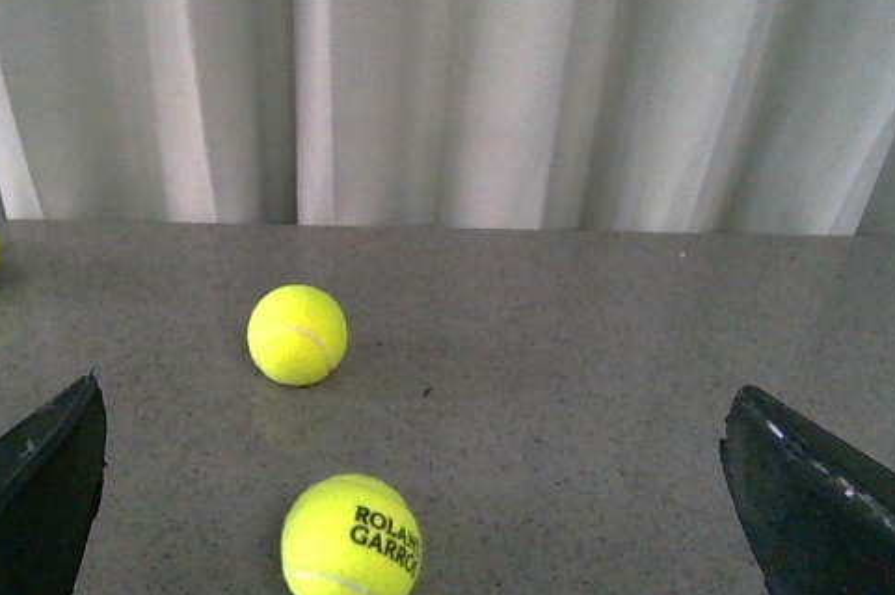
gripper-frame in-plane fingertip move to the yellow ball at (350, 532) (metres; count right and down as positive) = -0.004, 0.212
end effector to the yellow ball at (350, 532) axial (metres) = 0.145
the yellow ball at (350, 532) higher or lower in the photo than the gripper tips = lower
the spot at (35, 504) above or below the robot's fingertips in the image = below
